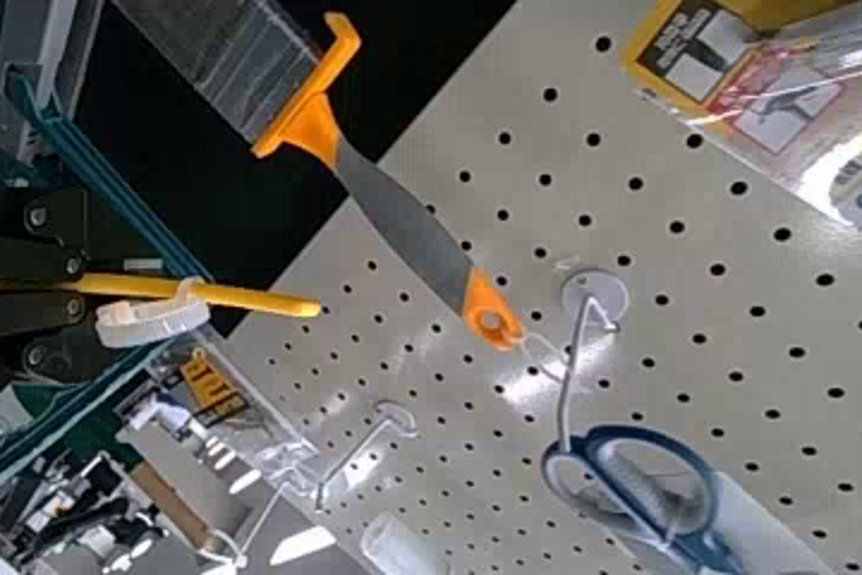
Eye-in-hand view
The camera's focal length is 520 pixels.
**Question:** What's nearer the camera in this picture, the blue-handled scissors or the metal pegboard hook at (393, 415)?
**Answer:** the blue-handled scissors

